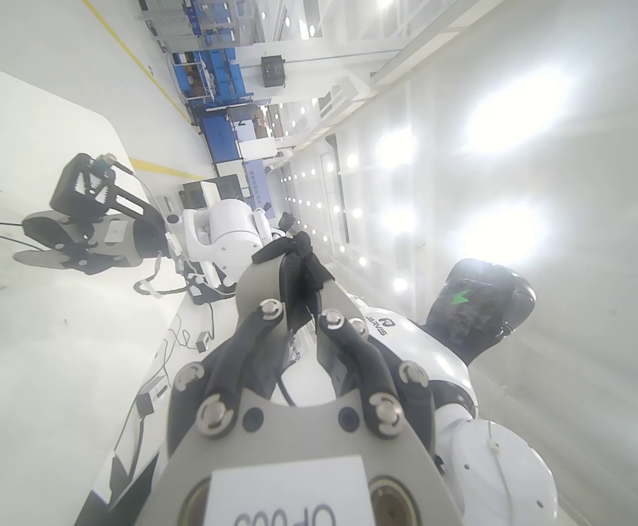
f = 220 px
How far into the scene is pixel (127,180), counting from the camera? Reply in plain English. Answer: The depth of pixel (127,180) is 0.66 m.
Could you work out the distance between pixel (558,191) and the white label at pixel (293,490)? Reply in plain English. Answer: A straight line from pixel (558,191) to the white label at pixel (293,490) would be 4.08 m long.
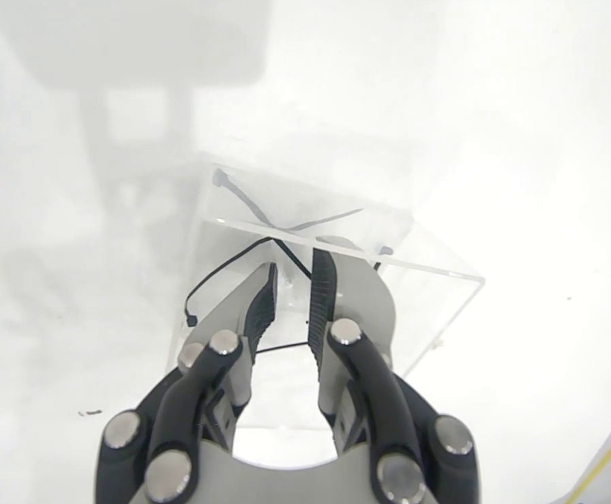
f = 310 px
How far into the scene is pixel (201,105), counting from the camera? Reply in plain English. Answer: The depth of pixel (201,105) is 0.10 m.
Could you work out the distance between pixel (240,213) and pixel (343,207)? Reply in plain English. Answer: A straight line from pixel (240,213) to pixel (343,207) would be 0.04 m long.
